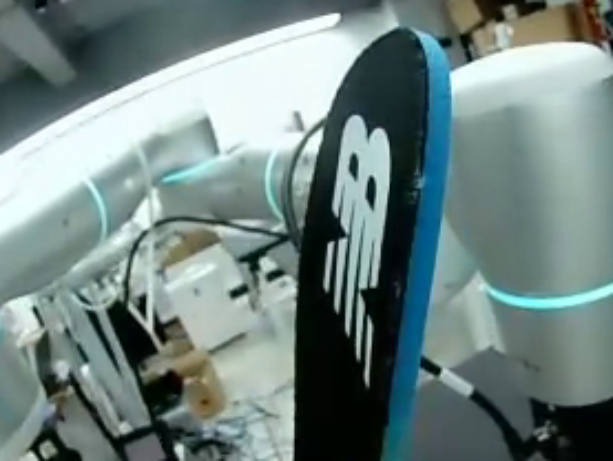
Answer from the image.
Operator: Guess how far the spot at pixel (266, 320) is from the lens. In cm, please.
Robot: around 407.3 centimetres
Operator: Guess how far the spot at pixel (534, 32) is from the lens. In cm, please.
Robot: around 320.8 centimetres
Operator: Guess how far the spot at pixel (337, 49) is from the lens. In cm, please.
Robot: around 502.9 centimetres
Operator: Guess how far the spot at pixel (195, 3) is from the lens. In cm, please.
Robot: around 461.6 centimetres
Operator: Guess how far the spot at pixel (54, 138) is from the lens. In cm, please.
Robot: around 439.7 centimetres
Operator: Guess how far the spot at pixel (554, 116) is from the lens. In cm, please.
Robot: around 17.8 centimetres
